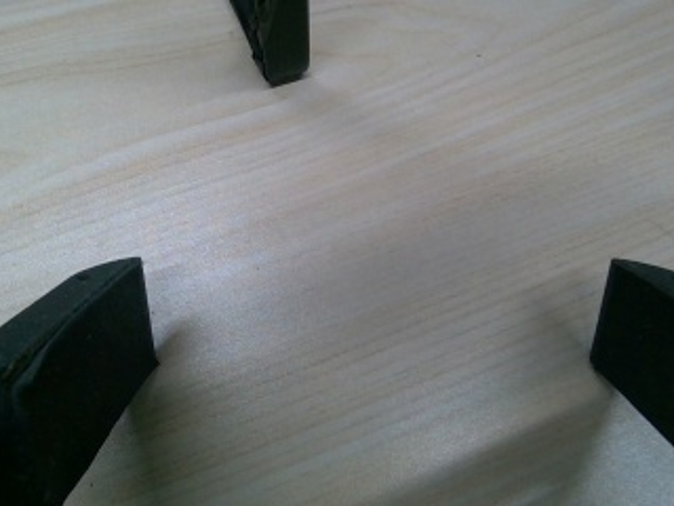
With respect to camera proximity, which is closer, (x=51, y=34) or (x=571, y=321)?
(x=571, y=321)

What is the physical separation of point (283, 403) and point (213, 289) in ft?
0.100

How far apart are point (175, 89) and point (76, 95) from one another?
0.029 m

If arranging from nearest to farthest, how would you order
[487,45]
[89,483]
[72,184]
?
[89,483]
[72,184]
[487,45]

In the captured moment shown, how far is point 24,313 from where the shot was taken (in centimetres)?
6.3

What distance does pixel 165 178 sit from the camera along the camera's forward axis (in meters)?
0.117

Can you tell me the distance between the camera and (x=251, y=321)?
0.101 m

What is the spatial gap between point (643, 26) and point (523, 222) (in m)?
0.088

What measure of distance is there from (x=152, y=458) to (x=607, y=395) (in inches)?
3.69

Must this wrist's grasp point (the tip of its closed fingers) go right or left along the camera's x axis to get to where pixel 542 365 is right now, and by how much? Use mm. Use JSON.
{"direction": "right", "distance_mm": 35}

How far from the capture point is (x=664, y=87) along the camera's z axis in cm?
13.3

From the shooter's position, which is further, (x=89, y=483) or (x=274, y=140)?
(x=274, y=140)

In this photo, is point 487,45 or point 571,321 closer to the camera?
point 571,321

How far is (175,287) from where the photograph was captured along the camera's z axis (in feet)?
0.343

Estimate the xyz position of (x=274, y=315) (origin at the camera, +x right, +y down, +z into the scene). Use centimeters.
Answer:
(-1.4, 1.4, 10.2)

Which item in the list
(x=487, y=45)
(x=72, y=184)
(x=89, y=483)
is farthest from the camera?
(x=487, y=45)

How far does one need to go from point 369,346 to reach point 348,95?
72 mm

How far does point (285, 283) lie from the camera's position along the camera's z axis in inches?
4.15

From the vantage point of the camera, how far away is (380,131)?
124 mm

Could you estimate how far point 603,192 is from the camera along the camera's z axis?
0.383ft

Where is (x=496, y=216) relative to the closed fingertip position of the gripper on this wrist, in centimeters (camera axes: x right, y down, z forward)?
(3.1, -1.6, 0.1)

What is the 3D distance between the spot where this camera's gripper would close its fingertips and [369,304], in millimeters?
11

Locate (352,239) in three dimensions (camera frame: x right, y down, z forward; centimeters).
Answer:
(0.4, -0.3, 11.0)

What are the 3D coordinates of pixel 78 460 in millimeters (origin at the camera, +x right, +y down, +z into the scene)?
(-36, 29, 62)

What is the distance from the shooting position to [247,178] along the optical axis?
117mm

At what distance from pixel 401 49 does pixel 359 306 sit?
8.3cm

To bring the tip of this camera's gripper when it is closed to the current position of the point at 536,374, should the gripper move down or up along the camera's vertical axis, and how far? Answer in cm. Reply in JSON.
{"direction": "down", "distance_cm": 1.9}
